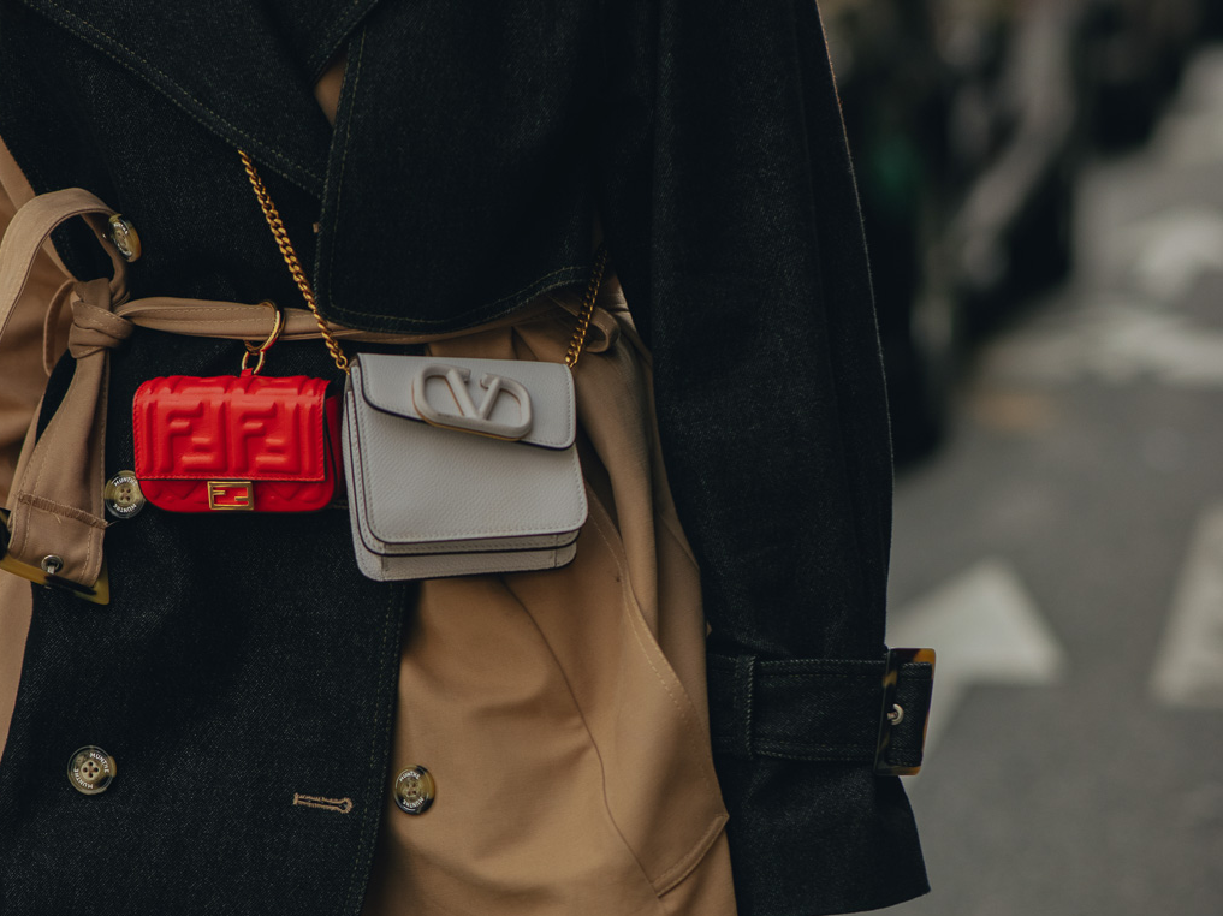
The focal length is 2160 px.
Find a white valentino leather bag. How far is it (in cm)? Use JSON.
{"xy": [456, 450], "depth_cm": 108.6}
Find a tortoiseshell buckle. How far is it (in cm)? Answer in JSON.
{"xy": [897, 712], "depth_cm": 114.3}
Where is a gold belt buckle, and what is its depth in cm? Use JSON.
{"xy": [41, 571], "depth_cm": 112.7}
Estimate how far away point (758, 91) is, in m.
1.100
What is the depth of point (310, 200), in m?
1.106
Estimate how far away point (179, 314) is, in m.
1.153
